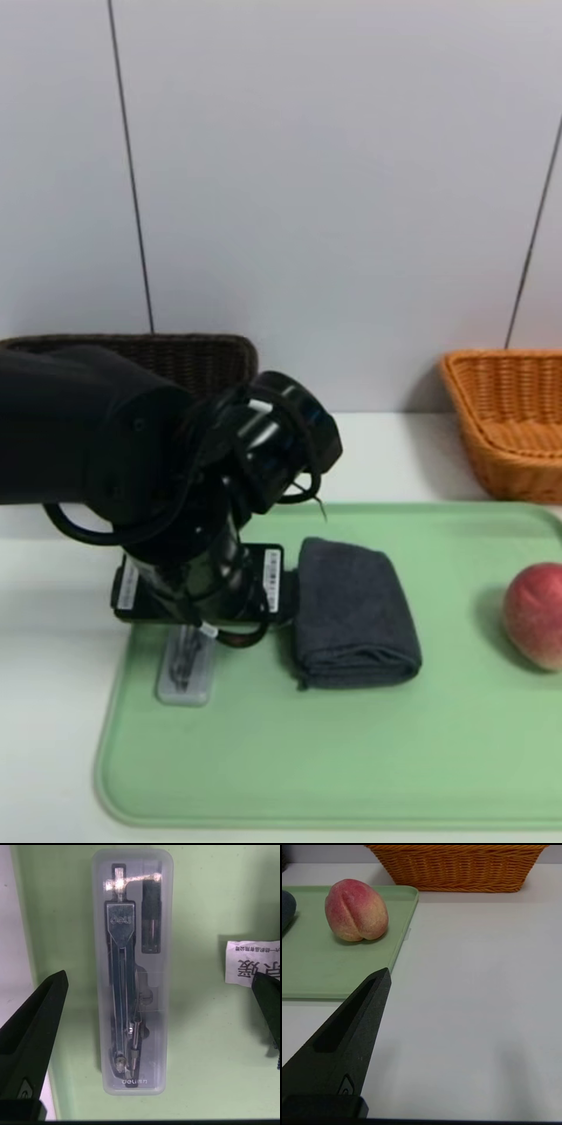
Distance of point (x=422, y=1104) from the lens?
A) 4.7 centimetres B) 2.4 centimetres C) 9.3 centimetres D) 18.3 centimetres
D

Judging from the image, how far is point (x=450, y=1065) from the pink-red peach at pixel (x=355, y=909)?
A) 41.0 centimetres B) 20.6 centimetres C) 81.6 centimetres
B

Which one's nearer, point (x=450, y=1065) or the pink-red peach at pixel (x=355, y=909)?
A) point (x=450, y=1065) B) the pink-red peach at pixel (x=355, y=909)
A

For this image, is point (x=318, y=939) less than 17 centimetres away from the camera?
A) Yes B) No
B

From where the camera sits, does point (x=514, y=941) lie nearer than point (x=429, y=1070)?
A) No B) Yes
A

